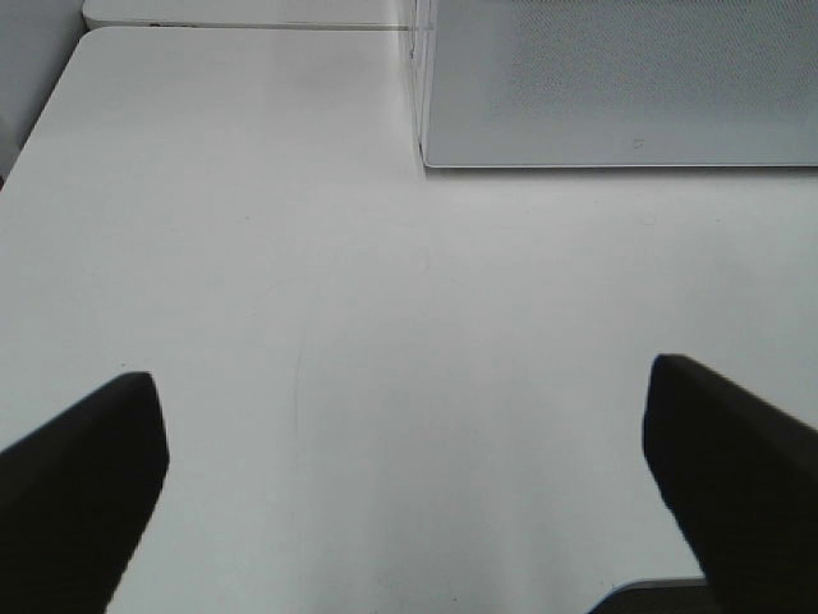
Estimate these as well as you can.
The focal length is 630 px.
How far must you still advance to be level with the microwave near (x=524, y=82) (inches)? Around 15.3 in.
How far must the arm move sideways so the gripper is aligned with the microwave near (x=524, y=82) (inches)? Right 3.7 in.
